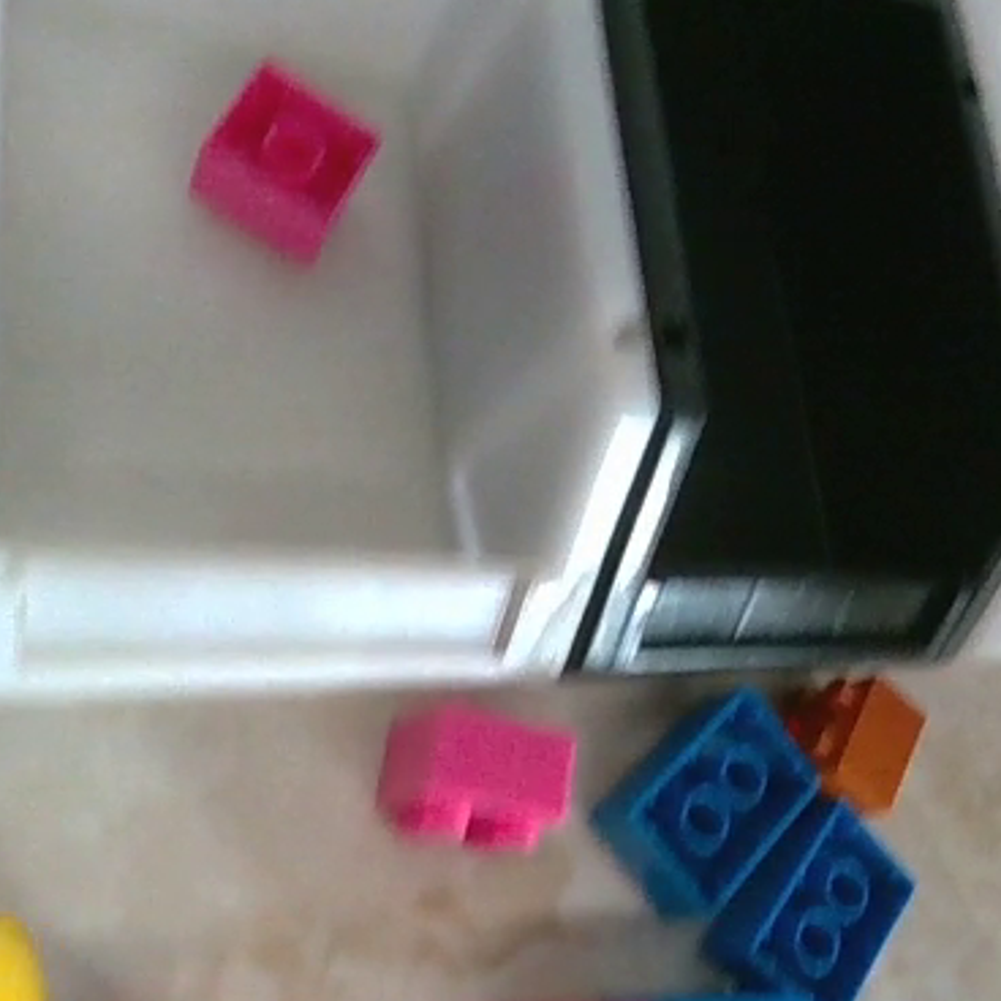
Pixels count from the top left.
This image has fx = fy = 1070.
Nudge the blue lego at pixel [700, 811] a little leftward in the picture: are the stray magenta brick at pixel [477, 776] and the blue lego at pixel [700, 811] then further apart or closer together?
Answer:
Closer together
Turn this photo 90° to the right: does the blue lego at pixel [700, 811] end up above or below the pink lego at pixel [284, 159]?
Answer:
Below
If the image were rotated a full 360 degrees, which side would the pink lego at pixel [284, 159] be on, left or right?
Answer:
Left
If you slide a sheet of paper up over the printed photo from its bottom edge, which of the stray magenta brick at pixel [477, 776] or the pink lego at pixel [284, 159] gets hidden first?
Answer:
The stray magenta brick
